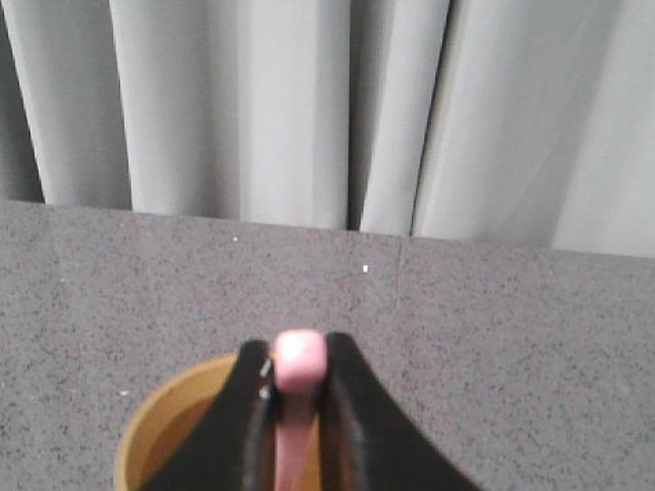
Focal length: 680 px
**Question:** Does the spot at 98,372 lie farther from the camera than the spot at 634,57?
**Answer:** no

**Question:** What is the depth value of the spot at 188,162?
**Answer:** roughly 57.0 centimetres

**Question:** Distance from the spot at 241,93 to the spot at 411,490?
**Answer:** roughly 48.8 centimetres

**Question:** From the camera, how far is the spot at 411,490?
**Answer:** roughly 7.2 centimetres

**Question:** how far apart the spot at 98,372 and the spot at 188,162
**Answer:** roughly 21.2 centimetres

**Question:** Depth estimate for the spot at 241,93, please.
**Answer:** roughly 53.1 centimetres

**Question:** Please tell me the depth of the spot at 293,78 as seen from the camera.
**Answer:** roughly 50.0 centimetres

